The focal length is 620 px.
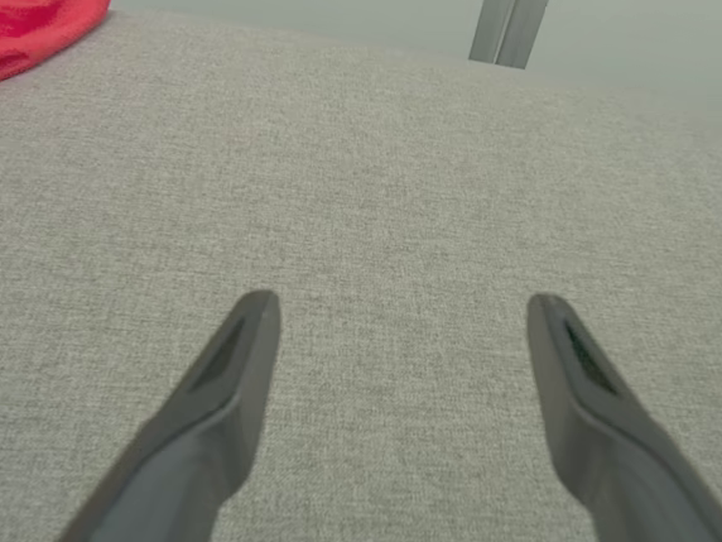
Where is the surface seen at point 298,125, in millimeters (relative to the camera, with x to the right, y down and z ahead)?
(-31, -75, 316)

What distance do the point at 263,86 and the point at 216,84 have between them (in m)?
0.03

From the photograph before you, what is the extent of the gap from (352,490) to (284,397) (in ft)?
0.12

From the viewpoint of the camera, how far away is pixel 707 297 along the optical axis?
10.20 inches

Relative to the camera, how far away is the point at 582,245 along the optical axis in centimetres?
27.2

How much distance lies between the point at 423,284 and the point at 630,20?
65.5 centimetres

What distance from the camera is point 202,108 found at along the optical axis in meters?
0.32

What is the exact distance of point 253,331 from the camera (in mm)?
92

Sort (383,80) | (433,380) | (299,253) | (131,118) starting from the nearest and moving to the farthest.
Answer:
(433,380), (299,253), (131,118), (383,80)

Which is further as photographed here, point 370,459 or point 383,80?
point 383,80

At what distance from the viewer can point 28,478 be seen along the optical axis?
16.7 cm

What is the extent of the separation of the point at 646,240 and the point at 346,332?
0.16 meters

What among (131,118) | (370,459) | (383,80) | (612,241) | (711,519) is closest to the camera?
(711,519)

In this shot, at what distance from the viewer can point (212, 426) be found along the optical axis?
0.251 feet

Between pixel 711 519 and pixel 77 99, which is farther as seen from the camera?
pixel 77 99

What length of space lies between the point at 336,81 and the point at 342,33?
41.0 centimetres

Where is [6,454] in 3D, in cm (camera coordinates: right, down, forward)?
(-9.8, 5.1, 17.0)

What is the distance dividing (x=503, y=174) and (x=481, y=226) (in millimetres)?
50

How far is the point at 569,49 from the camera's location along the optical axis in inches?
29.67

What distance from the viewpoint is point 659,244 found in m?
0.28

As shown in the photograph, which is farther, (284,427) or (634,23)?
(634,23)

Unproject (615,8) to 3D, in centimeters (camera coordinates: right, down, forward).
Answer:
(30.6, -31.6, 72.2)

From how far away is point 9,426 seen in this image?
176mm
